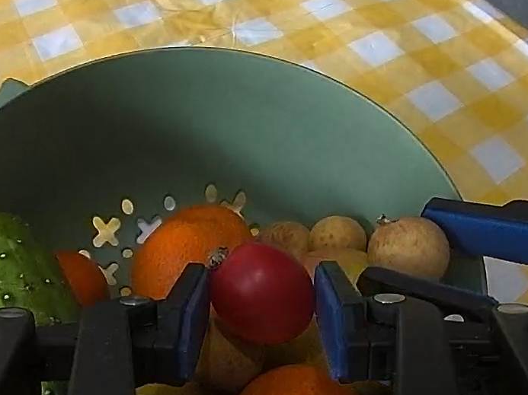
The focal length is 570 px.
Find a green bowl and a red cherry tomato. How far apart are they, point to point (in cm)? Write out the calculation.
Green bowl: pixel (132, 138), depth ≈ 25.4 cm
Red cherry tomato: pixel (259, 286), depth ≈ 14.3 cm
Difference in the image plane ≈ 7.0 cm
Depth difference = 25.4 − 14.3 = 11.1 cm
Total distance = √(difference in the image plane² + depth difference²) = √(7.0² + 11.1²) = 13.1 cm
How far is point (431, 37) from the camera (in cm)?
40.3
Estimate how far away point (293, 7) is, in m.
0.412
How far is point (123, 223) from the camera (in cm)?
26.7
